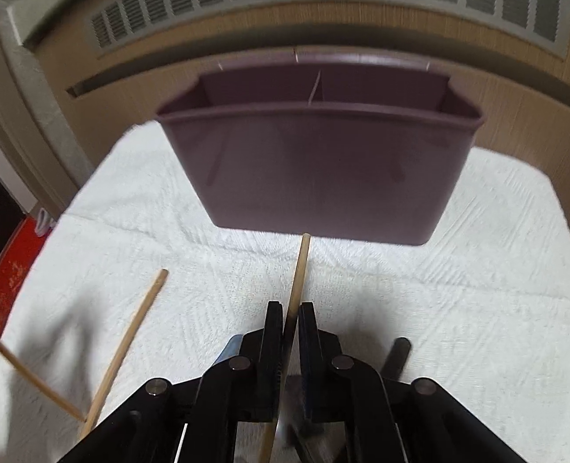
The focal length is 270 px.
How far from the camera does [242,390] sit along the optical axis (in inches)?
2.80

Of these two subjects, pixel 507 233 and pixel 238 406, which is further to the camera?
pixel 507 233

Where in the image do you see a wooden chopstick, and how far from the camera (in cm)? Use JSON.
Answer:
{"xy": [299, 275], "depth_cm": 18.6}

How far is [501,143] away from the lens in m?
0.224

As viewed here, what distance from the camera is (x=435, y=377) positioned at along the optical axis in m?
0.129

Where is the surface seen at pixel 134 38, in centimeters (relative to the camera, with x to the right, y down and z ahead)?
(-19.7, -25.2, 24.5)

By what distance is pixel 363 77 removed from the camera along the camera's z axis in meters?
0.163

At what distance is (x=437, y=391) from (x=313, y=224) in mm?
140

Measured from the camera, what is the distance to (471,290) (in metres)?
0.158

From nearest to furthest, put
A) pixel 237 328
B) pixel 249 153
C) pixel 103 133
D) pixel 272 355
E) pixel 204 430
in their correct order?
pixel 204 430 → pixel 272 355 → pixel 249 153 → pixel 237 328 → pixel 103 133

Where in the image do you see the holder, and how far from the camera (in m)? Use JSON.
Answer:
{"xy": [322, 169], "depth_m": 0.146}

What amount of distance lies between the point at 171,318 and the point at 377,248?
0.161 m

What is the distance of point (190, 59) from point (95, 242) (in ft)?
0.784

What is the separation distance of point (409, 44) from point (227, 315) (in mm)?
284

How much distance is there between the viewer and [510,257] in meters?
0.166

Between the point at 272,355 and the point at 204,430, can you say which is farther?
the point at 272,355

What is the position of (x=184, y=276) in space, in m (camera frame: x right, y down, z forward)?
(-0.079, 0.034, 0.200)

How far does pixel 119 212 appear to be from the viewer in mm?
260

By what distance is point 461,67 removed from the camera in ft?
0.618
